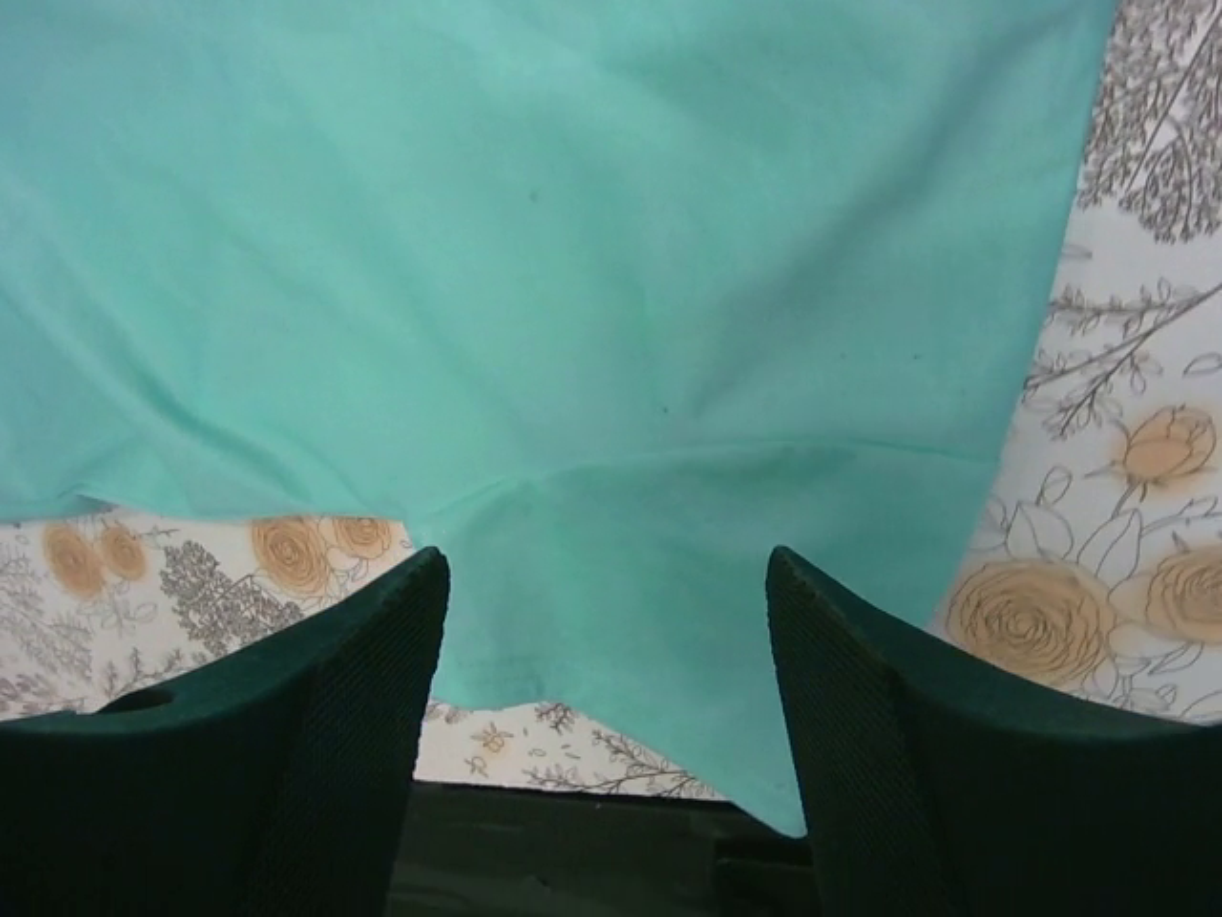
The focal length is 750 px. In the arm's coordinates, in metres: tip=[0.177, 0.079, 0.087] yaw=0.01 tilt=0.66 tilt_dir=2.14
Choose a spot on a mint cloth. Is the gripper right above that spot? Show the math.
Mint cloth: pixel (631, 295)
Where the gripper would land: (705, 458)
Gap right in the image ≈ -0.023 m
Gap up in the image ≈ 0.044 m
Image right, in the arm's axes = (cos(yaw), sin(yaw)) = (cos(0.01), sin(0.01)) = (1.000, 0.010)
Image up, in the arm's axes = (-sin(yaw), cos(yaw)) = (-0.010, 1.000)
Move = gap right × image right + gap up × image up = -0.023 × (1.000, 0.010) + 0.044 × (-0.010, 1.000) = (-0.023, 0.044) m
Target = tip + move = (0.177, 0.079) + (-0.023, 0.044) = (0.154, 0.123) m
Distance to move = √((-0.023)² + 0.044²) = 0.050 m
Lined up (within 0.02 m)? 0.050 ≥ 0.02, so no
